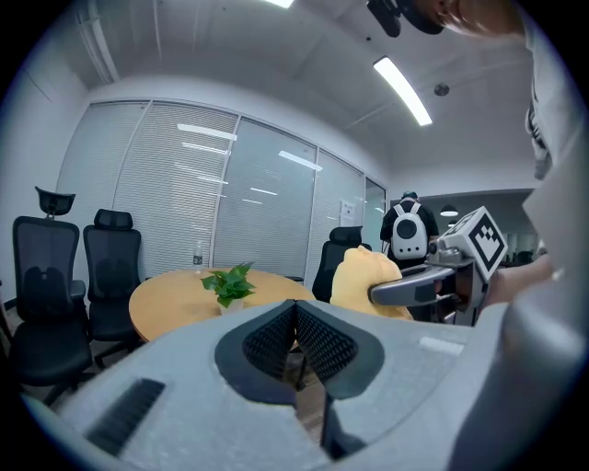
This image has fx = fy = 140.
Relative to the flower pot at pixel 225,307, how far back does pixel 354,242 sit?
0.689 metres
Pixel 387,269 nearer to the lens than pixel 248,147? (yes/no)
Yes
Tell me how far into the scene pixel 167,250 sits, measured from the camera.
1.006 metres
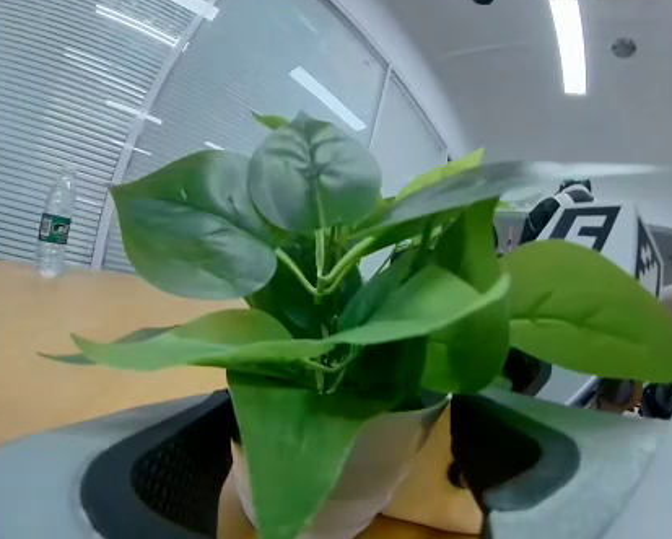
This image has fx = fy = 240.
Relative to pixel 270,108, how far back does pixel 518,129 sit?
1.264 metres
Pixel 275,98 nearer to the lens than pixel 427,118? (yes/no)
Yes
Tell me how far into the scene pixel 145,230 sits, measured from the camera.
0.098 metres
